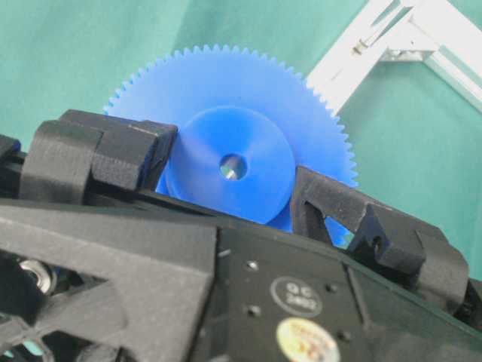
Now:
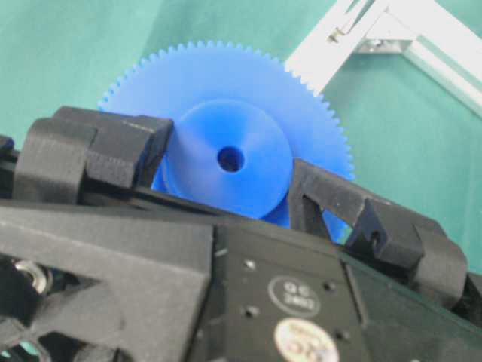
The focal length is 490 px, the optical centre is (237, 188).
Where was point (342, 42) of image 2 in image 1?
[365, 54]
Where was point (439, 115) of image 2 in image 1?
[456, 124]
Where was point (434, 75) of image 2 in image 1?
[454, 84]
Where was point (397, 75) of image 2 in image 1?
[416, 82]
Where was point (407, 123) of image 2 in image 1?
[424, 131]
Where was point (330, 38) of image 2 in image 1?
[354, 49]
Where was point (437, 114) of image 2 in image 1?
[454, 123]
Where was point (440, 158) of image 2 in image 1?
[455, 169]
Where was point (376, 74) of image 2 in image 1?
[394, 80]
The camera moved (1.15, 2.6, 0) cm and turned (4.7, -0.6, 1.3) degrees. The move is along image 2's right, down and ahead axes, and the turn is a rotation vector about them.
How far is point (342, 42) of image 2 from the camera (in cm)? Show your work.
In image 1: (365, 54)
Lens distortion: small
Without the rotation = (365, 54) rotated by (-4.7, 0.6, -1.3) degrees = (365, 93)
Shift in y = 93 - 42 = 51 px
Pixels from centre = 93 - 188 = -95 px
Depth = (focal length * move down - pixels from centre * move ahead) / shift = (490 * 2.6 - (-95) * 0) / 51 = (1274 - 0) / 51 = 1274 / 51 = 25.0 cm
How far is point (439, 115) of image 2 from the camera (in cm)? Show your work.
In image 1: (456, 124)
Lens distortion: small
Without the rotation = (456, 124) rotated by (-4.7, 0.6, -1.3) degrees = (459, 159)
Shift in y = 159 - 115 = 44 px
Pixels from centre = 159 - 188 = -29 px
Depth = (focal length * move down - pixels from centre * move ahead) / shift = (490 * 2.6 - (-29) * 0) / 44 = (1274 - 0) / 44 = 1274 / 44 = 29.0 cm
